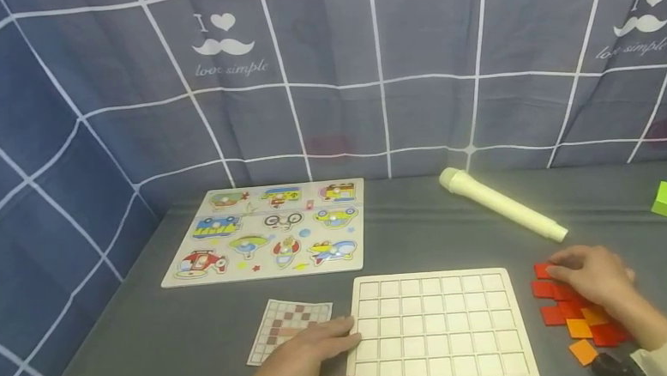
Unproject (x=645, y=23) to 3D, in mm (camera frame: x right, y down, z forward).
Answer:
(450, -262, 481)

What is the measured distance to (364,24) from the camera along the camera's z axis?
54.8 centimetres

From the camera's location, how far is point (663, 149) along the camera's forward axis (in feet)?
2.142

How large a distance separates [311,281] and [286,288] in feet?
0.117

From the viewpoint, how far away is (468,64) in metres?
0.572

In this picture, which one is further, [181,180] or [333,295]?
[181,180]

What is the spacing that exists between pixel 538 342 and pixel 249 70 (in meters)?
0.585

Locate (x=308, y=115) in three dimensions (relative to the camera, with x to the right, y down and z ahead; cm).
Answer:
(-4.3, -13.8, 68.8)

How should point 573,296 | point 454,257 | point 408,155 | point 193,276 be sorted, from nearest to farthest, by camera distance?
point 573,296 < point 454,257 < point 193,276 < point 408,155

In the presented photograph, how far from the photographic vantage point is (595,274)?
0.450 m

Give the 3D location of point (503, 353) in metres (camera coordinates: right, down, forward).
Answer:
(0.204, 0.221, 0.480)

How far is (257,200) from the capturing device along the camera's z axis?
771mm

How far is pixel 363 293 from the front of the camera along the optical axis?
583 mm

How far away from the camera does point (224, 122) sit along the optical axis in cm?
72.1

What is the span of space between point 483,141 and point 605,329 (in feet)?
1.199

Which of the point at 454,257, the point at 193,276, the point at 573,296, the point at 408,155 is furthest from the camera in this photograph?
the point at 408,155

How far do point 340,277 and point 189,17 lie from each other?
47.3 centimetres

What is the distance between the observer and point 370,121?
2.236 ft

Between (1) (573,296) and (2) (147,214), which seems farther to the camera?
(2) (147,214)

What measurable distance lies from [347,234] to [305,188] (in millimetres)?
154

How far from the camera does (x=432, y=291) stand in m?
0.562

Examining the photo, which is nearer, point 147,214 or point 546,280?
point 546,280

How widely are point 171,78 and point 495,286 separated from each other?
591mm
